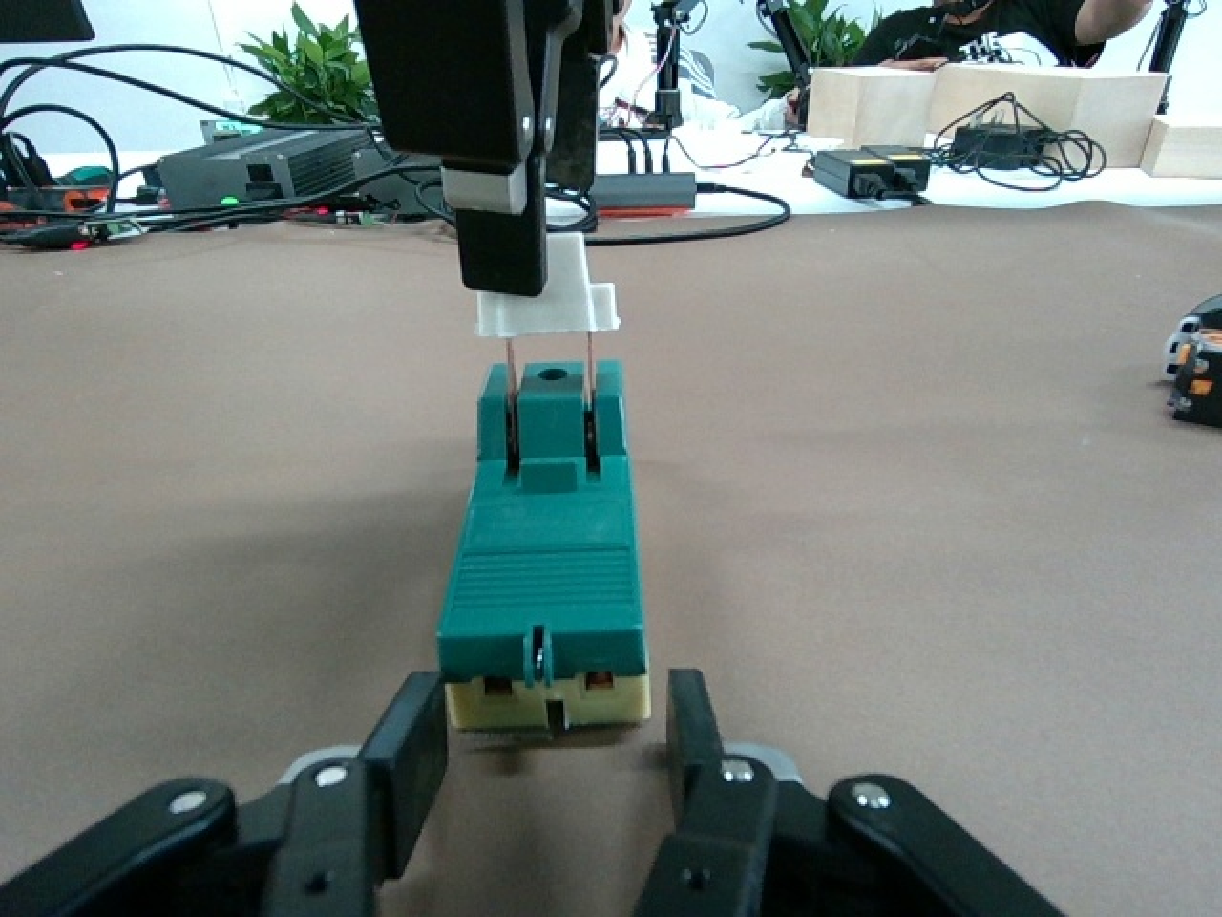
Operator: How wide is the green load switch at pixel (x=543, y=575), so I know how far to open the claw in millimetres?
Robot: 43 mm
